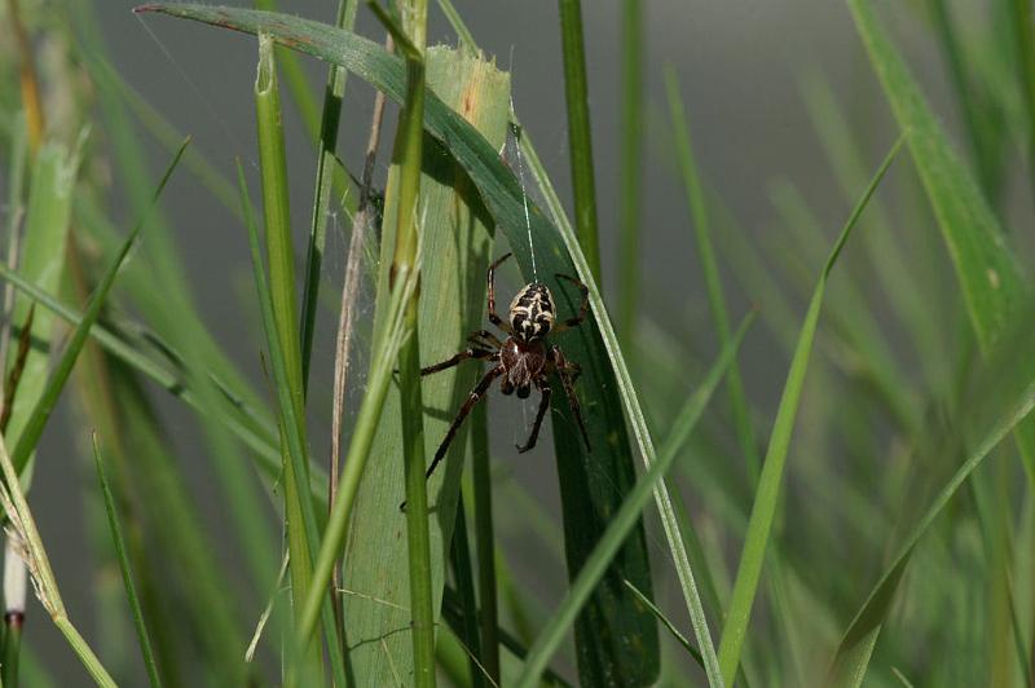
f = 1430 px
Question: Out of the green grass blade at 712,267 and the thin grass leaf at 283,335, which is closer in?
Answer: the thin grass leaf

